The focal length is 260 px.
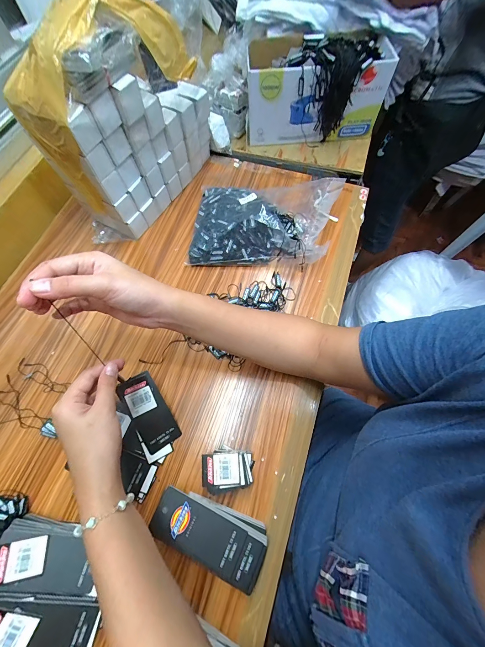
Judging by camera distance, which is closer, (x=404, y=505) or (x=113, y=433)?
(x=404, y=505)

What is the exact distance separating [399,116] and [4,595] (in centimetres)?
115.1

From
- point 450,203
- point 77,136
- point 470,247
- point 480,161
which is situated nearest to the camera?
point 77,136

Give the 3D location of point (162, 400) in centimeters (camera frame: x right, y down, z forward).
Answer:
(-11.7, 11.2, 37.7)

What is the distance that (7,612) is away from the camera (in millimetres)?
265

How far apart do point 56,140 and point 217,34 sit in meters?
0.769

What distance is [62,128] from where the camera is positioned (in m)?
0.327

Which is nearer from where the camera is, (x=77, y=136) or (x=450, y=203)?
(x=77, y=136)

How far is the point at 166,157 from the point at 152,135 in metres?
0.049

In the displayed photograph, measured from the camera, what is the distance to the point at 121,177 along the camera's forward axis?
427 millimetres

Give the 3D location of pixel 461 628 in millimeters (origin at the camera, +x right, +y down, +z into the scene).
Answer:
(119, 165, 140)

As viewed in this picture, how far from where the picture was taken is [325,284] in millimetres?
471

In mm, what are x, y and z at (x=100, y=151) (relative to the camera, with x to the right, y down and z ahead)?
(-207, -250, 375)

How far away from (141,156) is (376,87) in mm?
466

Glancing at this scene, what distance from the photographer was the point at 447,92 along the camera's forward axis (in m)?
0.603

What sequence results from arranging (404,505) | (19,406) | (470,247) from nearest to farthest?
(404,505) → (19,406) → (470,247)

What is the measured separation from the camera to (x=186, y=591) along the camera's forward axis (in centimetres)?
32.2

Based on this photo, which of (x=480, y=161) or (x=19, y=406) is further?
(x=480, y=161)

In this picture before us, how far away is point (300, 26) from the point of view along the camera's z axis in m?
0.516

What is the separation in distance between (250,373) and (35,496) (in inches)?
13.62

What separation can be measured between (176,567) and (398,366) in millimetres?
371

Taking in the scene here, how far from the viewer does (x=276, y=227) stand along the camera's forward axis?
43.5 centimetres

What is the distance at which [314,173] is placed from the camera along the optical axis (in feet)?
1.890
